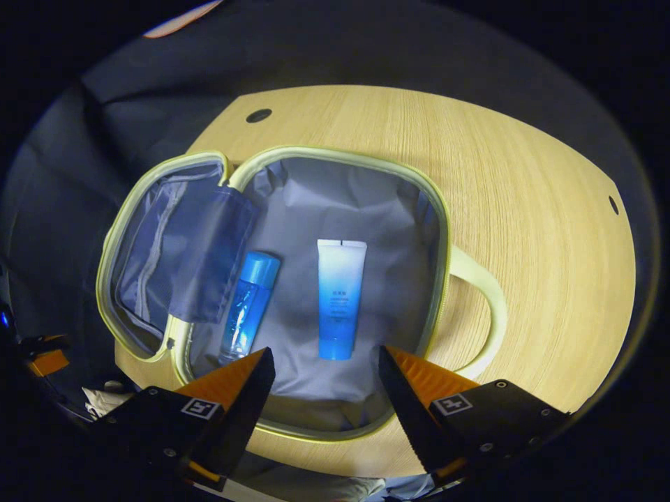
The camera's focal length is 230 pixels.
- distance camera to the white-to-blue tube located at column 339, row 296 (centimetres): 20.0
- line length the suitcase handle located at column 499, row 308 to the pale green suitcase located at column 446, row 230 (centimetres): 8.2
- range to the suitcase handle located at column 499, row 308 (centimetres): 12.4
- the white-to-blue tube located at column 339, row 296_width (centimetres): 3.7
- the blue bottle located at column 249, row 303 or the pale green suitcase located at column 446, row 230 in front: pale green suitcase
